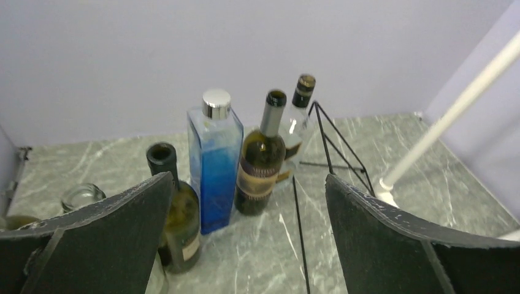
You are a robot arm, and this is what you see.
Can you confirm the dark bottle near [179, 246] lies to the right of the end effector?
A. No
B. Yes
A. No
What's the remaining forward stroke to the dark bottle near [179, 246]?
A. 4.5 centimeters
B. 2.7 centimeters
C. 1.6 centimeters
A. 4.5 centimeters
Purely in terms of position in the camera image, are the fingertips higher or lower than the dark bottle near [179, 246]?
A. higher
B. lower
A. higher
